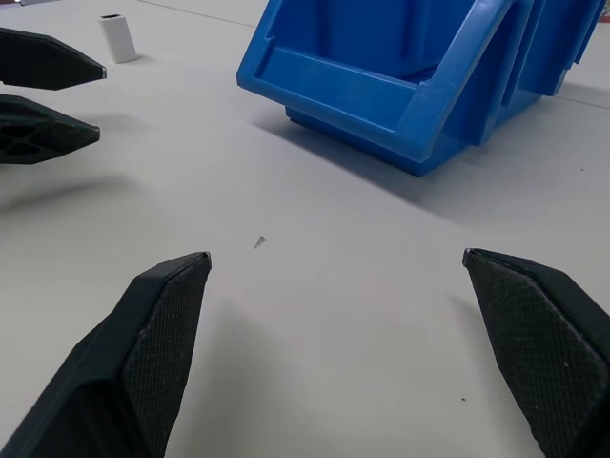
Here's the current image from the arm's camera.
[request] Compared with the spot at <146, 364>, is the spot at <477, 176> closer to the camera?
[reply] no
[request] Check the photo: how much farther is the spot at <91, 128> than the spot at <420, 95>? Report lengths in cm.
[reply] approximately 3.6 centimeters
[request] Which is nearer to the camera, would you say: the spot at <472, 131> or the spot at <150, 368>?
[reply] the spot at <150, 368>
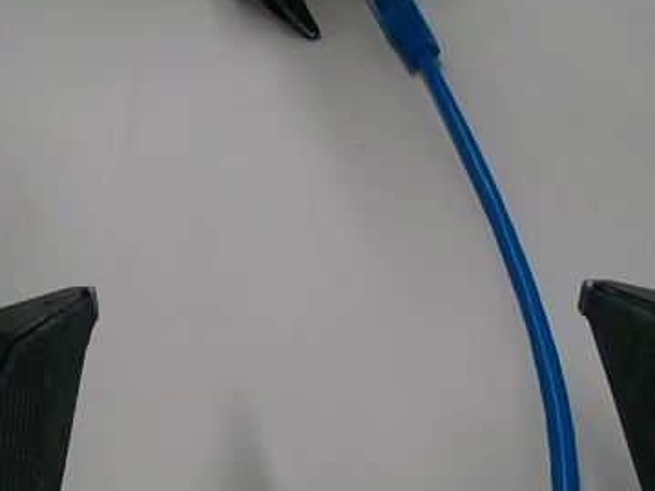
[request] Compared with the spot at <433, 190>, is the spot at <239, 440> closer to the camera?
[reply] yes
[request] Which is nearer to the camera, would you say: the spot at <291, 260> or the spot at <524, 453>?
[reply] the spot at <524, 453>
